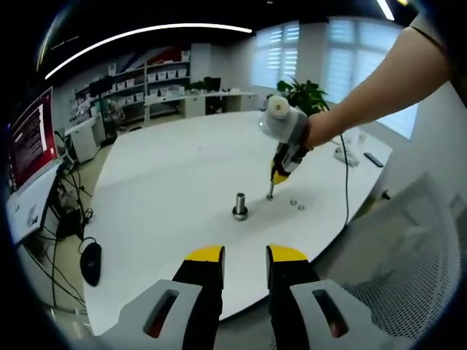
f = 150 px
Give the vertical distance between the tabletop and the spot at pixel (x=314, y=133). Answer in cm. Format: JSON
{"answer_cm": 21.3}
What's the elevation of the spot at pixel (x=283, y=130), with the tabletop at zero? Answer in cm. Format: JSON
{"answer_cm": 21.4}
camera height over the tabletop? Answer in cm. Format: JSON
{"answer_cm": 29.1}
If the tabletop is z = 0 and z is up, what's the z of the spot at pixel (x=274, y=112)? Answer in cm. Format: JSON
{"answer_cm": 24.5}
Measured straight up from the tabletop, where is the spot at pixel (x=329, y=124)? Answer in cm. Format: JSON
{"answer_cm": 23.8}
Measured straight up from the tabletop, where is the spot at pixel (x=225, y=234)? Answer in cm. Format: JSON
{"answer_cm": 0.0}
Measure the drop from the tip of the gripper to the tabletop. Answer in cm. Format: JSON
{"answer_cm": 17.7}
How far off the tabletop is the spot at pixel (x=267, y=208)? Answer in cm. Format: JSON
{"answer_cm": 0.0}
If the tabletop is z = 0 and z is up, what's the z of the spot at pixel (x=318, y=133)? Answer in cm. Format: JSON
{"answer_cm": 21.5}
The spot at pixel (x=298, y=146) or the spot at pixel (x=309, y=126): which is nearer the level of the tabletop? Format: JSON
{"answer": "spot at pixel (x=298, y=146)"}
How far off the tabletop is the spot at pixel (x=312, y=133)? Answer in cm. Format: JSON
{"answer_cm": 21.2}
